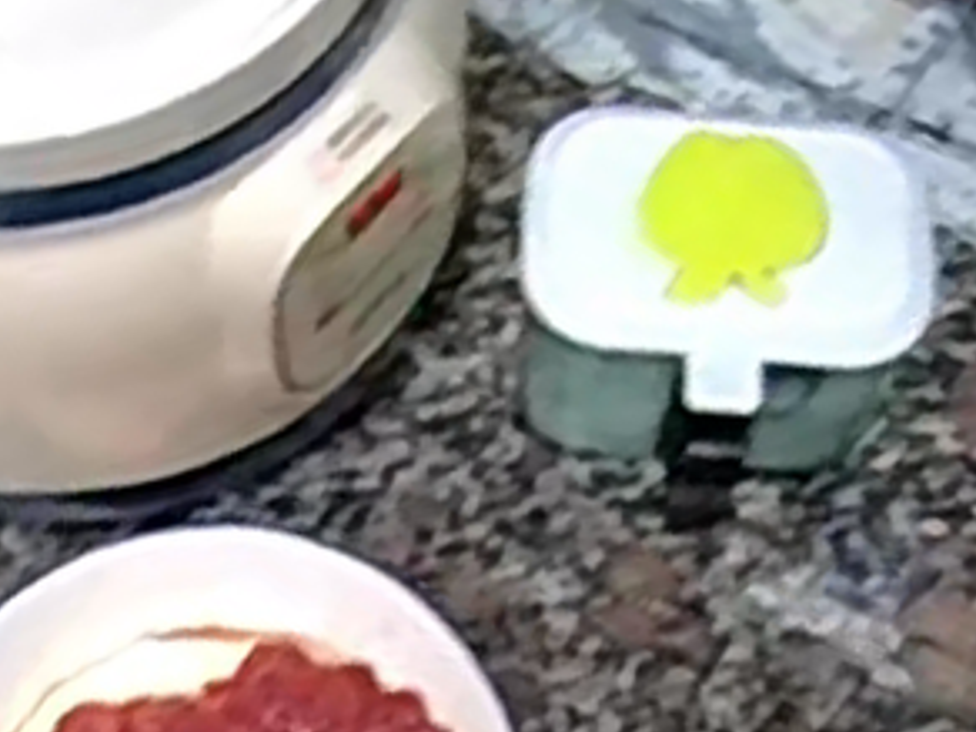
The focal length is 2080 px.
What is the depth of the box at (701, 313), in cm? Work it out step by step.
Opposite edges: (517, 283), (938, 283)
Actual size ≈ 12.7 cm
Size in pixels = 938 - 517 = 421 px
Depth = focal length · actual size / size in pixels = 2080 · 12.7 / 421 = 62.7 cm
